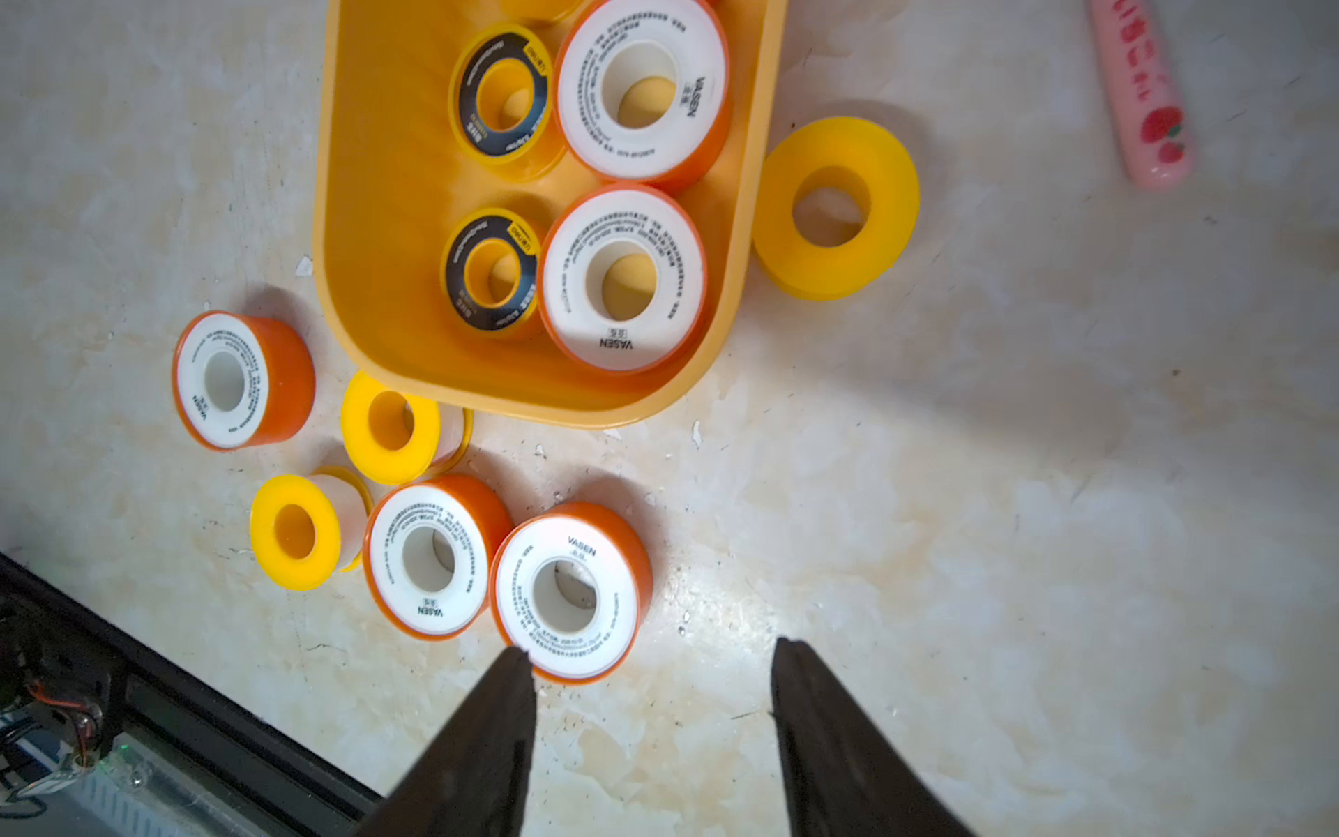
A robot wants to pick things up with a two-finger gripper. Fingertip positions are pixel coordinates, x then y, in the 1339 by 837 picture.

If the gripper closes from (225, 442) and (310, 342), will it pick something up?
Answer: Yes

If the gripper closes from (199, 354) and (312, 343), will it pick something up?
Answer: Yes

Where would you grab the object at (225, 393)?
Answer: [[254, 296], [263, 463]]

